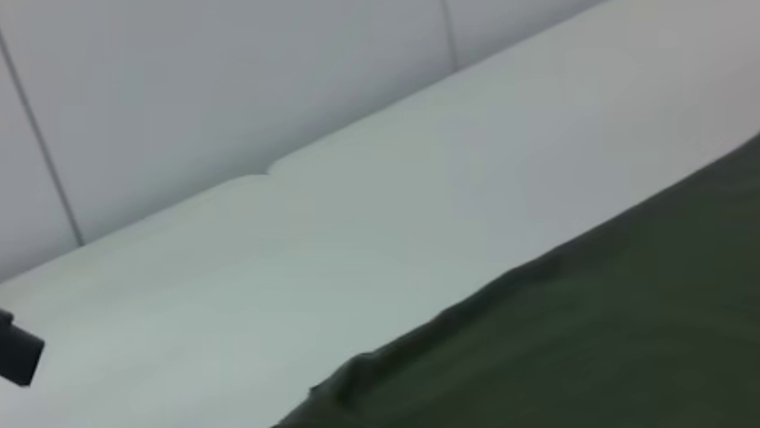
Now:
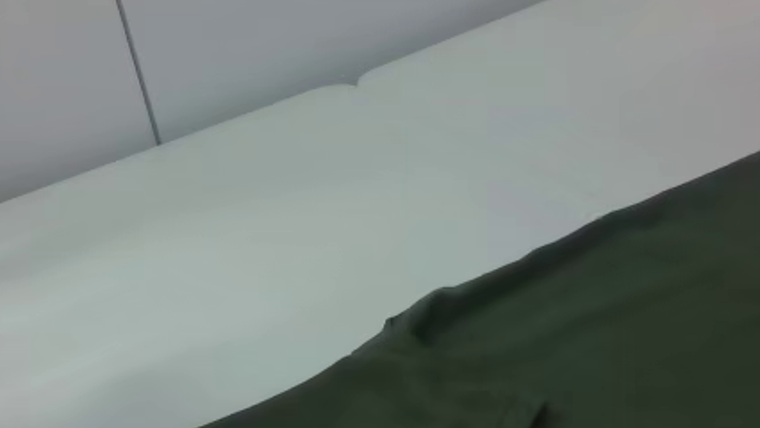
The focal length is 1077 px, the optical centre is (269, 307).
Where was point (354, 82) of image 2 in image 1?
[265, 172]
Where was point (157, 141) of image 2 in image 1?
[80, 243]
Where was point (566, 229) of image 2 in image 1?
[471, 289]
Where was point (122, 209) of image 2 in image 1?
[48, 309]
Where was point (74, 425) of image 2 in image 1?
out of view
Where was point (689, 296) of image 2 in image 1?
[587, 341]
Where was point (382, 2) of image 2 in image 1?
[284, 94]
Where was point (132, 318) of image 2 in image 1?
[65, 412]
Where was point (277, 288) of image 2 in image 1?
[204, 369]
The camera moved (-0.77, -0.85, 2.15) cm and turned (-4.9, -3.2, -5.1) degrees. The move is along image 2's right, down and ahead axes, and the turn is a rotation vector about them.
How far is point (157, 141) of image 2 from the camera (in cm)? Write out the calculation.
Match in image 1: (80, 243)
Lens distortion: small
Corrected for the turn = (80, 243) rotated by (4.9, 3.2, 5.1) degrees = (150, 137)
Shift in x = 150 - 157 = -7 px, too small to triangulate
Estimated depth ≈ 84.7 cm
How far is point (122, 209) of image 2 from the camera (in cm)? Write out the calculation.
Match in image 1: (48, 309)
Lens distortion: small
Corrected for the turn = (48, 309) rotated by (4.9, 3.2, 5.1) degrees = (114, 200)
Shift in y = 200 - 209 = -9 px, too small to triangulate
Estimated depth ≈ 73.8 cm
